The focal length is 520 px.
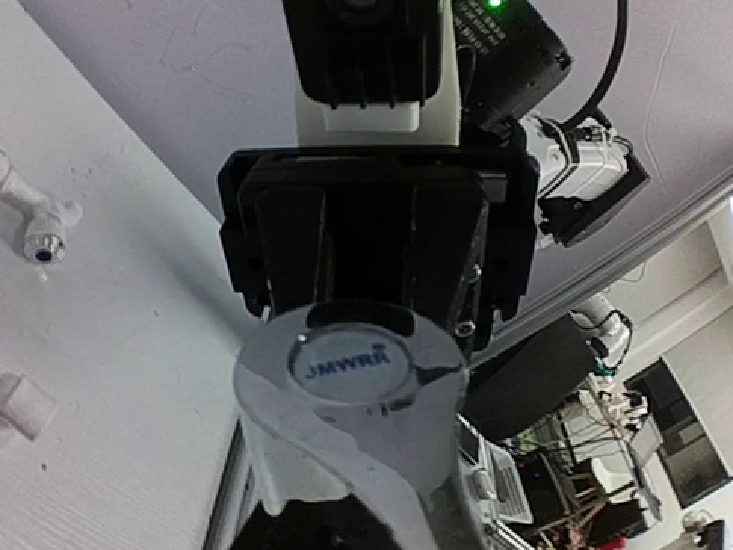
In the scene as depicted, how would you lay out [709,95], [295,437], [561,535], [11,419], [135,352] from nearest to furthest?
[295,437] → [11,419] → [135,352] → [709,95] → [561,535]

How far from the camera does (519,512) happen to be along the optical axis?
1380 mm

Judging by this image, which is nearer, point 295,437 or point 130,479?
point 295,437

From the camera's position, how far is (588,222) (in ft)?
1.515

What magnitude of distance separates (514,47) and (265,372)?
6.79 inches

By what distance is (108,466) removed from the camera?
34.7cm

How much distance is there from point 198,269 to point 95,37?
352 millimetres

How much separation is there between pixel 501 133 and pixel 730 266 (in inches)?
240.77

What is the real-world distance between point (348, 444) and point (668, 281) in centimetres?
625.7

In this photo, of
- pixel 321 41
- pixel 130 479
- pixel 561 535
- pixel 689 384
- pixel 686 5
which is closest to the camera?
pixel 321 41

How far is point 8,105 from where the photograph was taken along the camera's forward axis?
0.434m

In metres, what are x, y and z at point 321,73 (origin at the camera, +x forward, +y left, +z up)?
(0.119, 0.011, 0.049)

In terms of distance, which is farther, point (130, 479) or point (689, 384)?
point (689, 384)

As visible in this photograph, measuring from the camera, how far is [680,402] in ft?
16.046

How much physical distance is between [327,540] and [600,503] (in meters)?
4.365

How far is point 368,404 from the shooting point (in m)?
0.069

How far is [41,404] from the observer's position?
27.3 cm

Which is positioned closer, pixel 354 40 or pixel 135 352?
pixel 354 40

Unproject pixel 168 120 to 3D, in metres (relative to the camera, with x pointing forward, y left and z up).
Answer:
(0.639, 0.268, 0.208)

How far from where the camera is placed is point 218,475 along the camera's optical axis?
43.9cm

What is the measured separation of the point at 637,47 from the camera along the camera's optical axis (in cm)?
58.0

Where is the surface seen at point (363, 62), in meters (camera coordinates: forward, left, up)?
(0.116, 0.001, 0.050)

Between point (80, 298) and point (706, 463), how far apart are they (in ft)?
18.478
